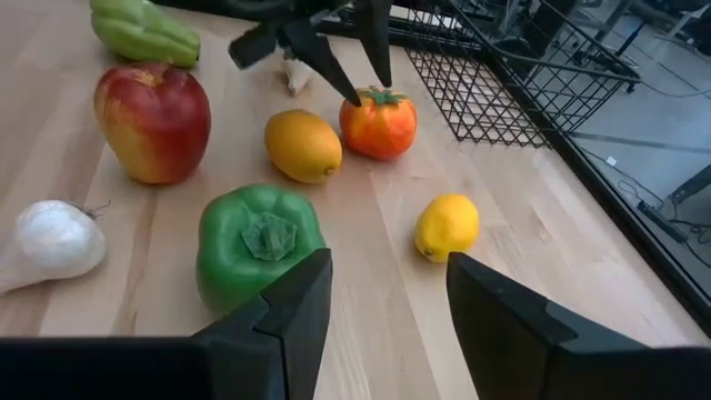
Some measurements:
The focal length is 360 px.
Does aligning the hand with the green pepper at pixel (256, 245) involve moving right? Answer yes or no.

no

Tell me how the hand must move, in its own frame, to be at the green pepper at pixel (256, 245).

left 65 mm, then down 34 mm, then forward 77 mm

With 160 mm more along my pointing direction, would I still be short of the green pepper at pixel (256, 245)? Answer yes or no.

no

